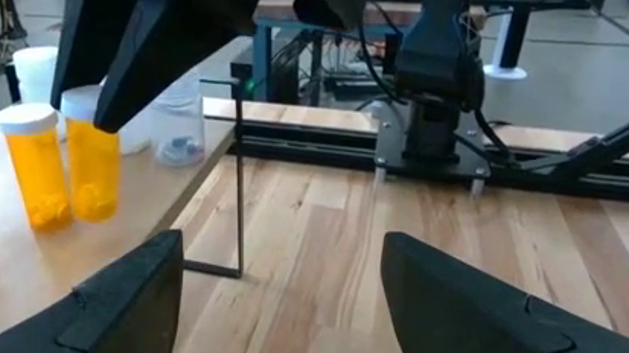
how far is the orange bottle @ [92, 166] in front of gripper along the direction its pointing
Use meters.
Roughly 0.132 m ahead of the tips.

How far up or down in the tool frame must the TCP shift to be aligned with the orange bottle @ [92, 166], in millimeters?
Go 26 mm down.

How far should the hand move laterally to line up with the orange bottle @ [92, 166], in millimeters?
From here, 87 mm left.

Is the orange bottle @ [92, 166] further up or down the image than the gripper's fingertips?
In the image, the orange bottle @ [92, 166] appears further up.

